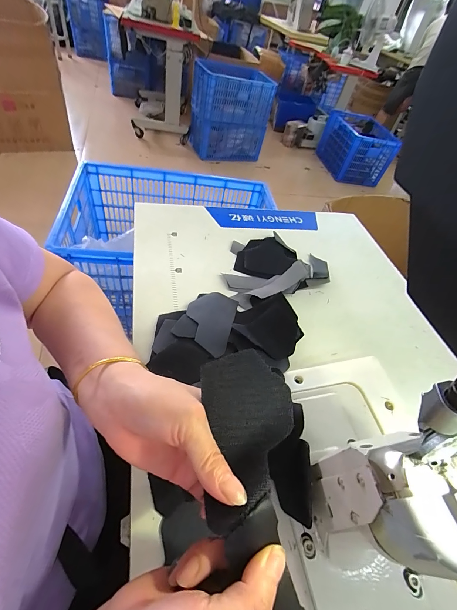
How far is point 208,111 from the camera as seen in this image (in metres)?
2.15

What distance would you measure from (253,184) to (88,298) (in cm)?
91.9

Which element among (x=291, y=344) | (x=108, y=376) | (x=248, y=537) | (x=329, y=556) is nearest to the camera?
(x=248, y=537)

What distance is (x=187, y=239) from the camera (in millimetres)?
543

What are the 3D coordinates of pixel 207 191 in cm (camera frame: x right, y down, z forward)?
(-8.1, -43.2, 106.9)

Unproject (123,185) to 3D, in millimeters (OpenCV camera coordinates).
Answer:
(-374, -423, 1000)

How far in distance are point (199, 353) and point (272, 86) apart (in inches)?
97.92

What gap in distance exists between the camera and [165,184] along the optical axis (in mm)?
1022

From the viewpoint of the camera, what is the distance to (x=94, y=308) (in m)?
0.30

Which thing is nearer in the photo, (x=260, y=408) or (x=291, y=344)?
(x=260, y=408)

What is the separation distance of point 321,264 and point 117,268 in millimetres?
520

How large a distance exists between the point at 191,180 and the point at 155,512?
98.3 cm

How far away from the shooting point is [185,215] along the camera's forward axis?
58.8cm

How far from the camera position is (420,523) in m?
0.15

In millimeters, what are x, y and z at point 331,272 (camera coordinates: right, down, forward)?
(203, -64, 555)

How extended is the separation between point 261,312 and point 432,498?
305 millimetres

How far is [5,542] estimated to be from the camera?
0.512ft

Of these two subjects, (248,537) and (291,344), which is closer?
(248,537)

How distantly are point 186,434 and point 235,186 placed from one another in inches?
40.65

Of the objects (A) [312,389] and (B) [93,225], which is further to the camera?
(B) [93,225]

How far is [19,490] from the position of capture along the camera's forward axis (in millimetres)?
165

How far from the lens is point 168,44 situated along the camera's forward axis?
2023 mm

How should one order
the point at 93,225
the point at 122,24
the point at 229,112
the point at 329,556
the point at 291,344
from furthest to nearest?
the point at 229,112
the point at 122,24
the point at 93,225
the point at 291,344
the point at 329,556
